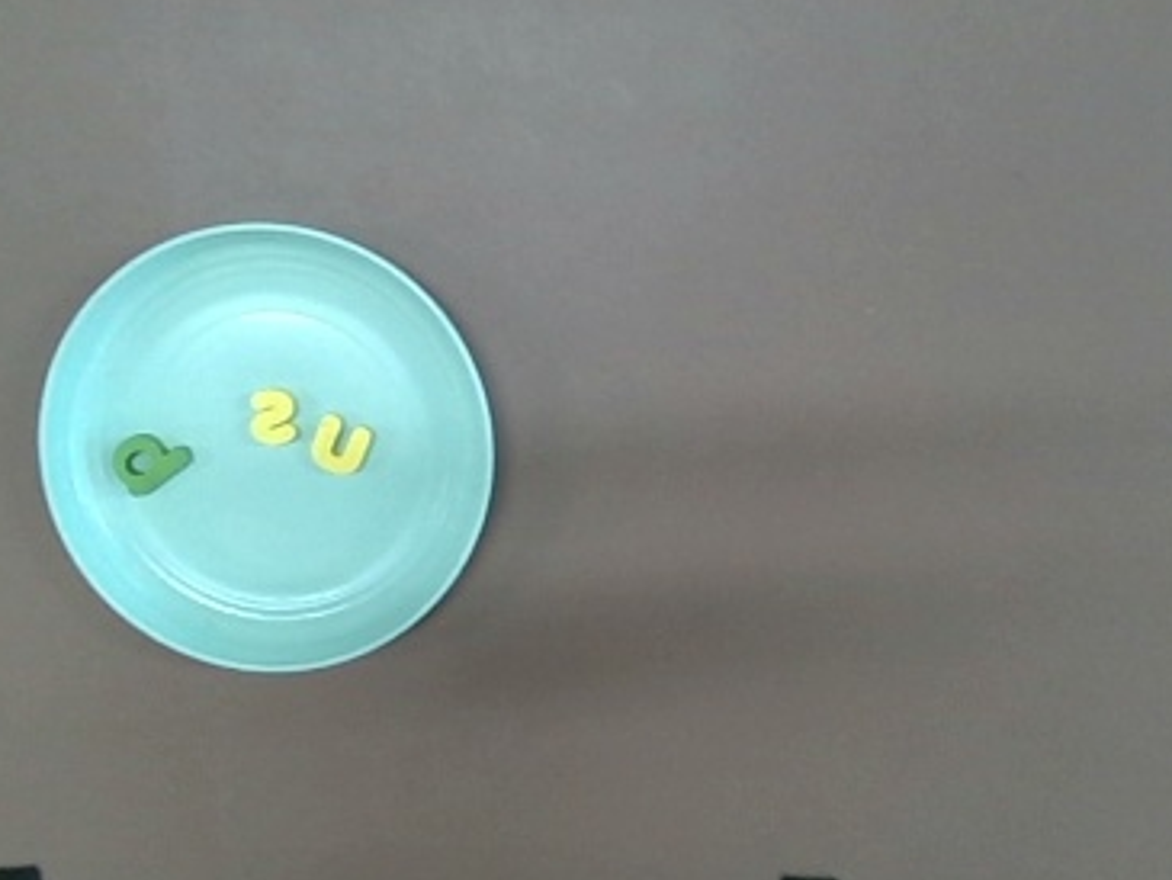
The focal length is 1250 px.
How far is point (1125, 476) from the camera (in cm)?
55.3
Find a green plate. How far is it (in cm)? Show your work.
Position in the image: (277, 582)
Endpoints: (40, 449), (496, 449)
Size in the image = 496 − 40 = 456 px
True size ≈ 19.9 cm
Depth = focal length × true size ÷ size in the image = 1250 × 19.9 ÷ 456 = 54.6 cm
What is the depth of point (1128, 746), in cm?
57.3
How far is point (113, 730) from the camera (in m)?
0.590
